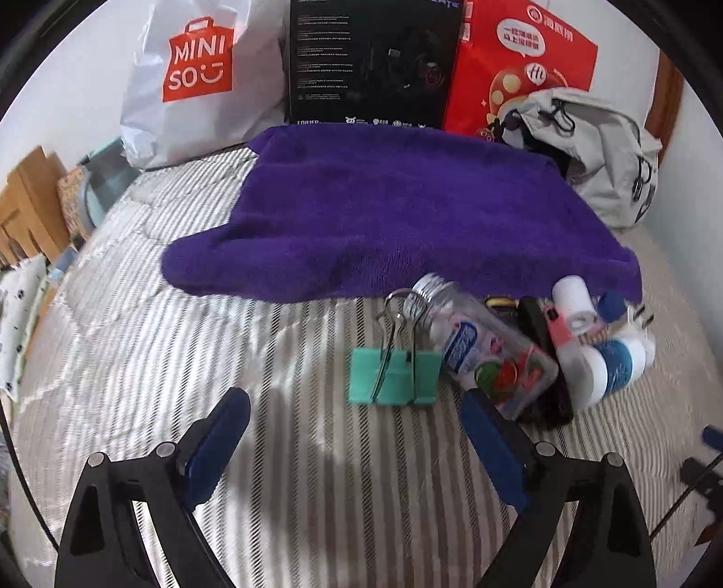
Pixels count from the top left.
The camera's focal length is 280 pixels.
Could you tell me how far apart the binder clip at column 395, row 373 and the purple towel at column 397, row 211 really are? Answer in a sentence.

They're about 136mm apart.

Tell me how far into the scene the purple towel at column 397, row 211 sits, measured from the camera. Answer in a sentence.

It's about 213mm away.

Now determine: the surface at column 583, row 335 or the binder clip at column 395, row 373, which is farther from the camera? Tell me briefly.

The surface at column 583, row 335, by depth.

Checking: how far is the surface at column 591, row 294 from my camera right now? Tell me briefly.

About 177mm.

